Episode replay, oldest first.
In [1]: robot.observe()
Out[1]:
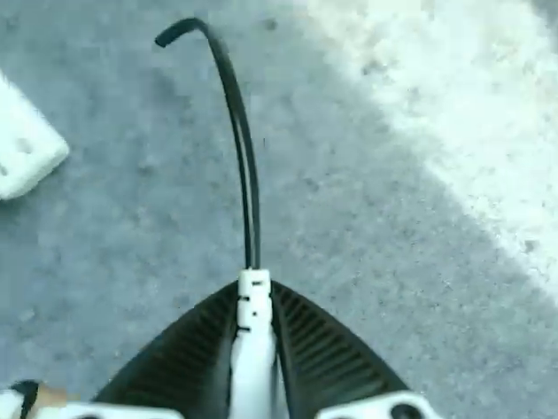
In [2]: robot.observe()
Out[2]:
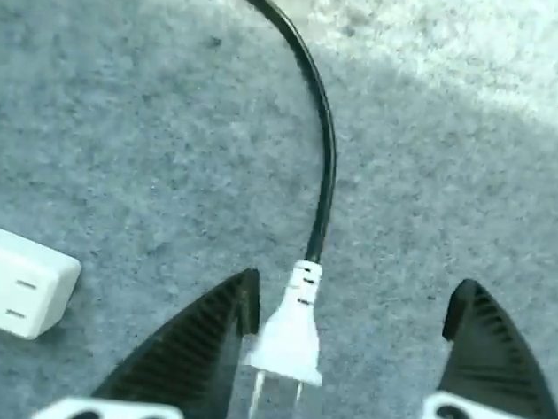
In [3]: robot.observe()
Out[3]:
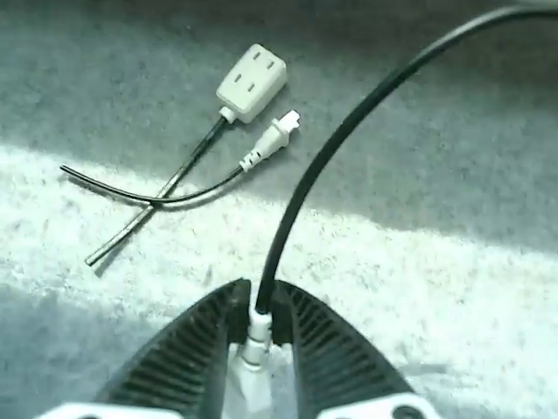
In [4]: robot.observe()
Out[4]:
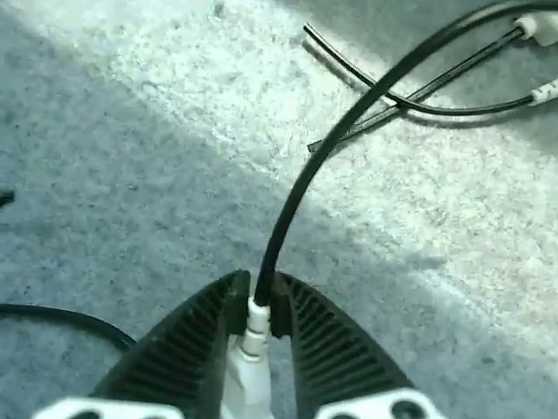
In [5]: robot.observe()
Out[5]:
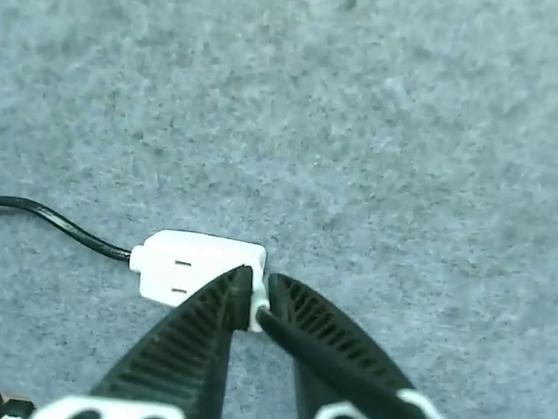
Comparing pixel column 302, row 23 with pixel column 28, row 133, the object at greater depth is pixel column 28, row 133.
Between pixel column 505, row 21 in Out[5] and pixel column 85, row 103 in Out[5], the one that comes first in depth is pixel column 505, row 21 in Out[5].
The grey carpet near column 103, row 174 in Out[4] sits 20.4 centimeters from the camera.
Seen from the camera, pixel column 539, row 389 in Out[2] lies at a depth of 7.9 centimeters.
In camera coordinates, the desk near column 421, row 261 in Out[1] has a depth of 23.2 centimeters.
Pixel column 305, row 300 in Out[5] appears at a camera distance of 11.4 centimeters.
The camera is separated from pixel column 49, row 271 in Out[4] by 19.6 centimeters.
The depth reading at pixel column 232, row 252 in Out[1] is 20.6 centimeters.
